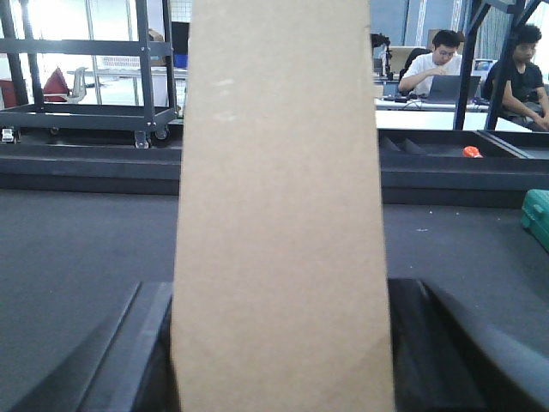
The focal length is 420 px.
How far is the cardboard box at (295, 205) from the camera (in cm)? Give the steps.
True size ~ 4.5 cm
Opposite edges: (178, 205), (382, 205)
Size in the image = 382 - 178 = 204 px
Distance = focal length * true size / size in the image = 420 * 4.5 / 204 = 9.3 cm
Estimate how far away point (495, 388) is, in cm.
6.8
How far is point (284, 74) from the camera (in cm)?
9.6
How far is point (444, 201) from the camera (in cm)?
96.5
